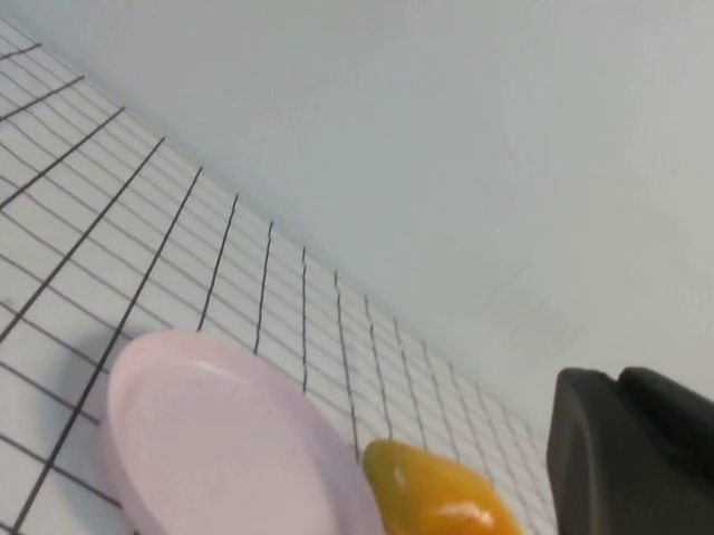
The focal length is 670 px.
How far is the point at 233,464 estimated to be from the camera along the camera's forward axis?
380 millimetres

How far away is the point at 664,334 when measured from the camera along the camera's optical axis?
840 mm

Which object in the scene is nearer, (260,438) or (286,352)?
(260,438)

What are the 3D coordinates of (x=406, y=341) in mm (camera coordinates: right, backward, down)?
(60, -748, 73)

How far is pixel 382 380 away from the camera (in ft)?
2.024

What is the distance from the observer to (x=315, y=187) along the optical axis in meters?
0.747

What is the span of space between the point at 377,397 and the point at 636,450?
0.510 meters

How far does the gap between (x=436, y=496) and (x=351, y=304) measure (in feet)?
1.037

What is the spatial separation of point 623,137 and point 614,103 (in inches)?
1.57

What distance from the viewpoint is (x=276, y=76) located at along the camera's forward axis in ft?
2.278

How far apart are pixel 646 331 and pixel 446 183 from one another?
322 mm

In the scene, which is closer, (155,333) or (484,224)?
(155,333)

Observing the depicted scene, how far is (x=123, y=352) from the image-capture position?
13.95 inches

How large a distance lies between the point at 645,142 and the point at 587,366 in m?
0.287

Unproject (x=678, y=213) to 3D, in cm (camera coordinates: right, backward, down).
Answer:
(37.0, -77.1, -7.2)

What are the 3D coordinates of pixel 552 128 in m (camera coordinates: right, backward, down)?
(0.215, -0.728, -0.159)

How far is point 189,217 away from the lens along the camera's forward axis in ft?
1.962

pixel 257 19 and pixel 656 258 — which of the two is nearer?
pixel 257 19

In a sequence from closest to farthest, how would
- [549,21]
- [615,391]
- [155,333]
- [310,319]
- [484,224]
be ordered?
[615,391] < [155,333] < [310,319] < [549,21] < [484,224]

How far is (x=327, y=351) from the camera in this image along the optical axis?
1.916 feet

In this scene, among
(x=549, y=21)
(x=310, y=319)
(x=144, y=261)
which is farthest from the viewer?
(x=549, y=21)

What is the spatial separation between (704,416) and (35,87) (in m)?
0.622

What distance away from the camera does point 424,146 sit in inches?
28.76
